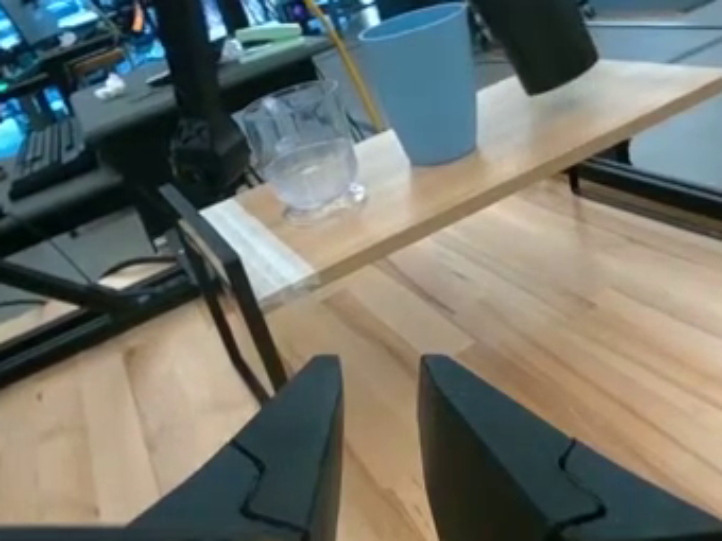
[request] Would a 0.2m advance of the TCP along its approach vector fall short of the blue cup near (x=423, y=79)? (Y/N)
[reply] Y.
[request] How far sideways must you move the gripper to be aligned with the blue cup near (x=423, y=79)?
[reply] 59mm to the right.
